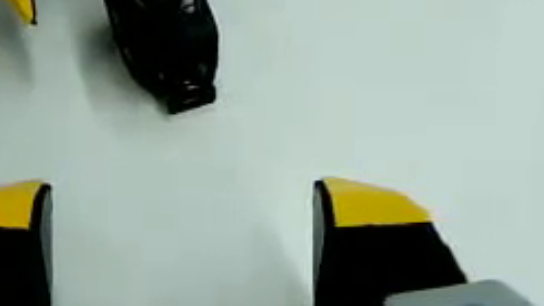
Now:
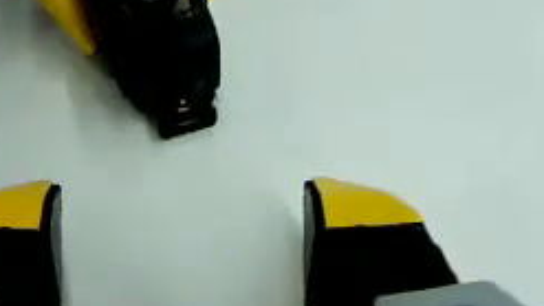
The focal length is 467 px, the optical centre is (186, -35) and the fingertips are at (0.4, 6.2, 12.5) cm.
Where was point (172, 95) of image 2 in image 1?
[179, 77]
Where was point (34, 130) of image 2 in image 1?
[39, 122]
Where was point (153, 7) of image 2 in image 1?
[164, 1]
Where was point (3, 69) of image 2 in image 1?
[12, 62]
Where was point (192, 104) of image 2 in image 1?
[197, 83]
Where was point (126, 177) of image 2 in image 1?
[129, 168]
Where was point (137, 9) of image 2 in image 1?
[150, 3]
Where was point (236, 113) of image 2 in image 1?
[236, 97]
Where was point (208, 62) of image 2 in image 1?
[208, 50]
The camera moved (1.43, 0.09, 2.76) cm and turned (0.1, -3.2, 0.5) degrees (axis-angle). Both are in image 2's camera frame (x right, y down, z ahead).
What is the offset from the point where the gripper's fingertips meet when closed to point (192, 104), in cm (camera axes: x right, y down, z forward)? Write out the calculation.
Same point in image 1: (197, 83)
Lens distortion: small
With the camera's turn undone = (197, 83) rotated by (-0.1, 3.2, -0.5) degrees = (224, 84)
Shift in x = 224 - 192 = 32 px
Pixels from centre = 224 - 186 = 38 px
Depth = (focal length * move right - pixels from centre * move ahead) / shift = (467 * 1.43 - 38 * 2.76) / 32 = (667.81 - 104.88) / 32 = 562.93 / 32 = 17.6 cm
Right of the camera: about 0.2 cm
Down from the camera: about 5.4 cm
From the fingertips = (right, down, depth) - fingertips = (0.2, 5.4, 17.6) - (0.4, 6.2, 12.5) = (-0.2, -0.8, 5.1) cm
If I closed now, would that point be between the fingertips? no
